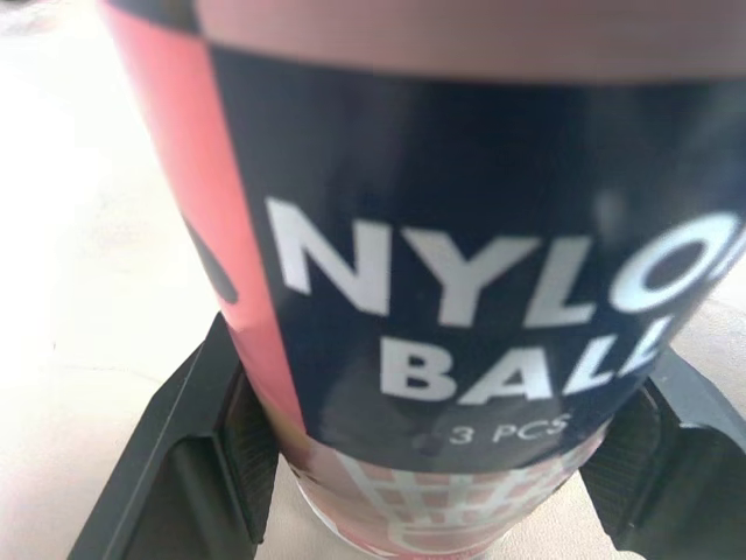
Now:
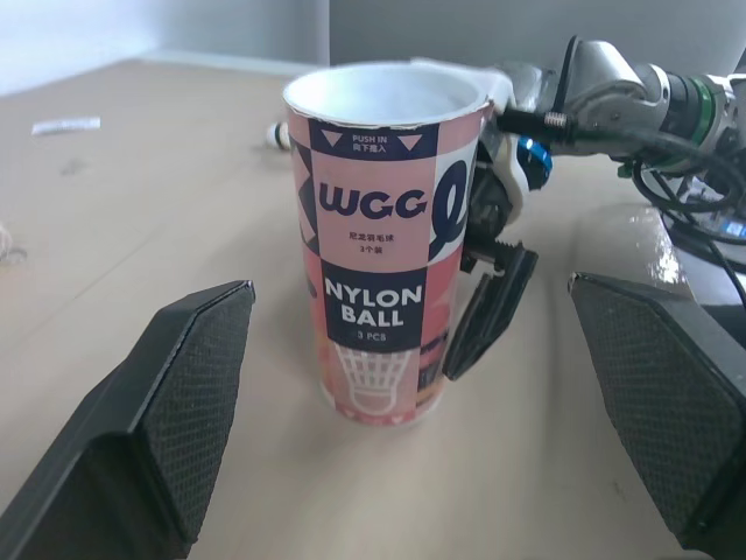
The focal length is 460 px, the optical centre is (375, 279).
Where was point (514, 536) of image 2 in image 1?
out of view
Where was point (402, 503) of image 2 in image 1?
out of view
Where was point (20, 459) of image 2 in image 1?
out of view
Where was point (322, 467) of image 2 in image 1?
out of view
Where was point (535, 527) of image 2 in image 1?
out of view
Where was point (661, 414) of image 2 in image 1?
on the gripper
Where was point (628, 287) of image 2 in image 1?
on the gripper
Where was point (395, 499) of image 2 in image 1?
out of view
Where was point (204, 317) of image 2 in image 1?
on the gripper
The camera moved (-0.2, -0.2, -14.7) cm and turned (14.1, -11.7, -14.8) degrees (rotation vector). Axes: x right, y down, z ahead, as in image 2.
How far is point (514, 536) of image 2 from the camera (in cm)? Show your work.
Same point in image 1: out of view, so can't triangulate
Depth ≈ 18.4 cm
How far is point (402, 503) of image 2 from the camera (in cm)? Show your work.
Same point in image 1: out of view, so can't triangulate
Depth ≈ 19.6 cm
